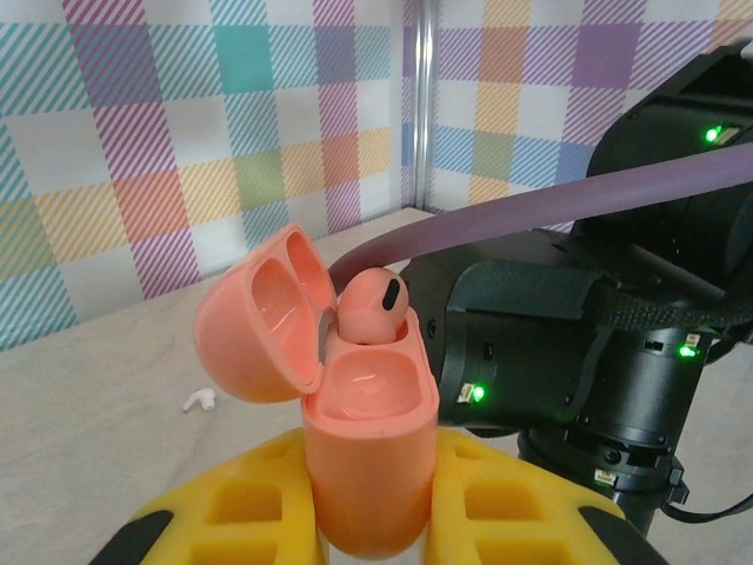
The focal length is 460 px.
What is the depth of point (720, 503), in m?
0.353
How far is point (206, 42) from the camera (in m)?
0.621
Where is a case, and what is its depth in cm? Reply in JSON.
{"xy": [353, 412], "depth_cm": 6.9}
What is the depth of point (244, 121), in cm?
69.4
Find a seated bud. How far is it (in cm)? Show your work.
Position in the image: (374, 304)
Edge pixels: (338, 306), (408, 306)
Size in the image = 408 - 338 = 70 px
True size ≈ 1.5 cm
Depth = focal length * true size / size in the image = 460 * 1.5 / 70 = 9.9 cm
